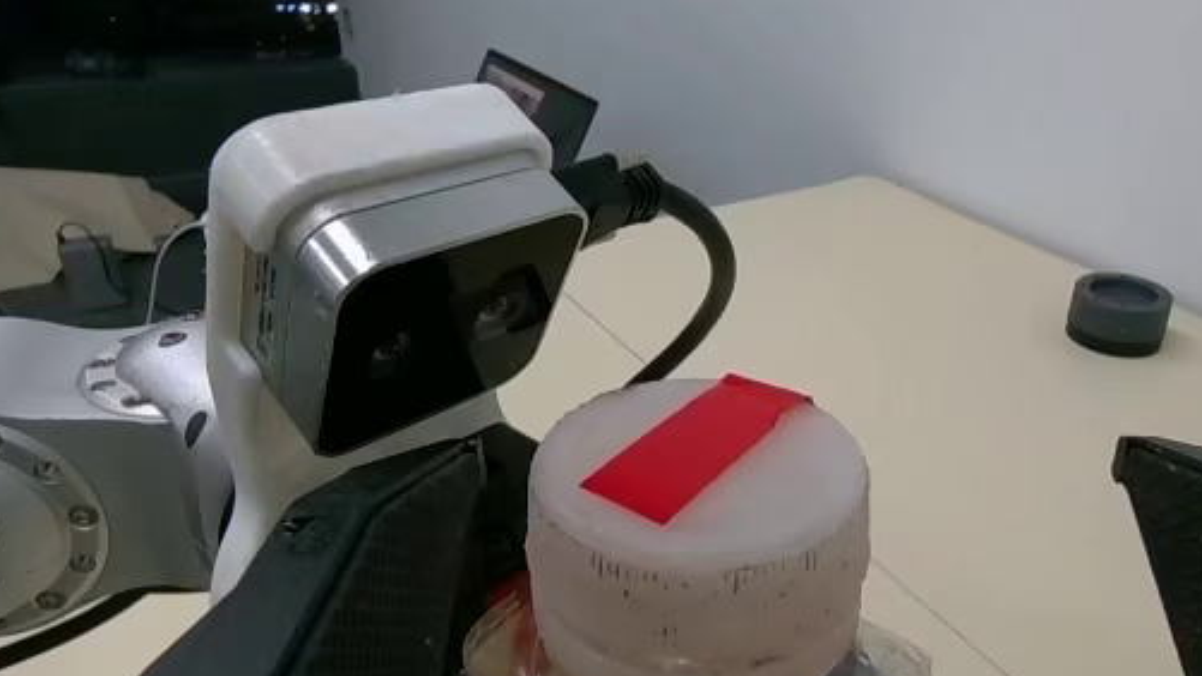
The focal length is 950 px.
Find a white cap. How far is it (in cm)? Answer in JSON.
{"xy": [708, 617], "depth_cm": 9.0}
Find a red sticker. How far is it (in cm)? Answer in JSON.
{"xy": [677, 461], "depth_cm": 9.9}
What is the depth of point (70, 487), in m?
0.19
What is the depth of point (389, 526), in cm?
7.9
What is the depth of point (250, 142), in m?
0.12
